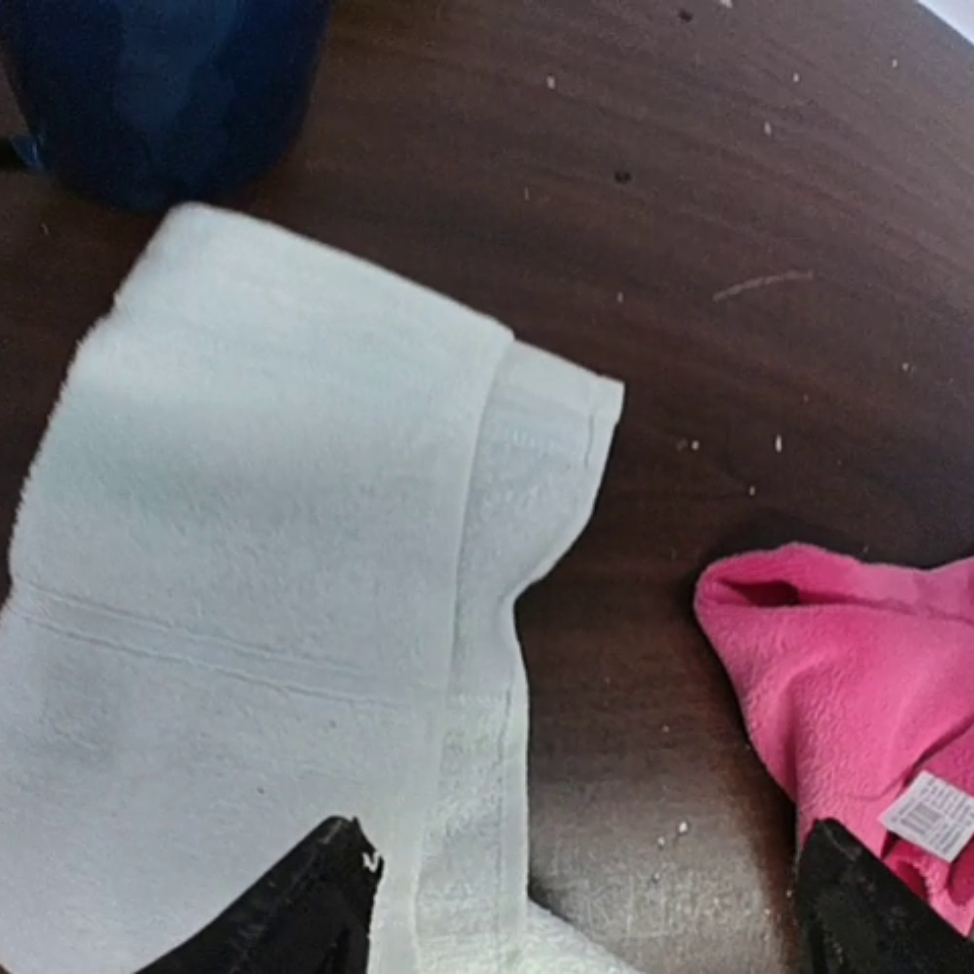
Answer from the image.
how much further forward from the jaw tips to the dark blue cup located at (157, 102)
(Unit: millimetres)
The dark blue cup located at (157, 102): 73mm.
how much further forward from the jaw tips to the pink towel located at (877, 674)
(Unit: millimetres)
The pink towel located at (877, 674): 75mm.
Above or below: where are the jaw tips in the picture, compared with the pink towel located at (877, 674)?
The jaw tips appear below the pink towel located at (877, 674) in the picture.
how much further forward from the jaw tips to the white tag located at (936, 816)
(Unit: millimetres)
The white tag located at (936, 816): 48mm.
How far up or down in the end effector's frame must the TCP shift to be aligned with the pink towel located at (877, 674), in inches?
Shift 1.0in down.
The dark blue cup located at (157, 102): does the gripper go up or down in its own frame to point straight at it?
The gripper should go up.
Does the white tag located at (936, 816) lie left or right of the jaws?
The answer is right.
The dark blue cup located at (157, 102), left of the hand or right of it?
Confirmed: left.
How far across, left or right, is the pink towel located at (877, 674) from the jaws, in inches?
Best guess: 3.2in right.
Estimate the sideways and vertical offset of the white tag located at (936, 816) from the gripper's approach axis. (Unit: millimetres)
Go 101mm right and 59mm down.
